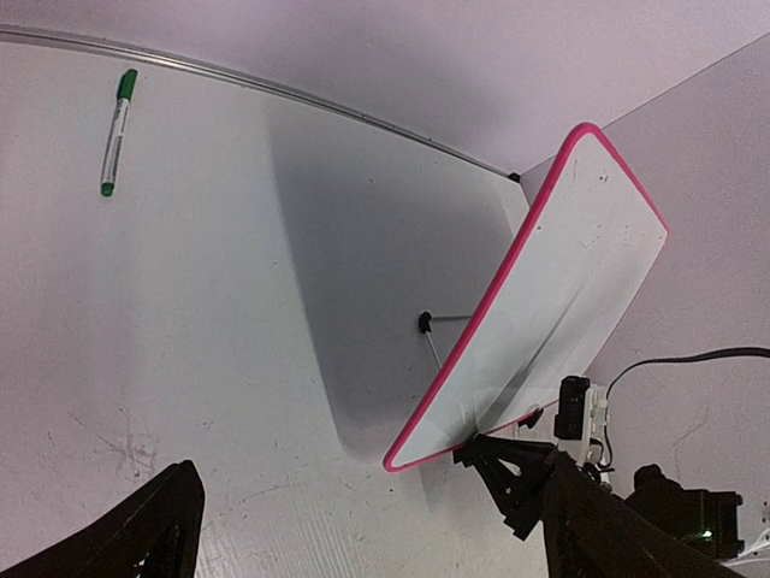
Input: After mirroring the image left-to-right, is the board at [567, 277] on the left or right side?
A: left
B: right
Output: A
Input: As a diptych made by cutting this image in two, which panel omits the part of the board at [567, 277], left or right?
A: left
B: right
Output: A
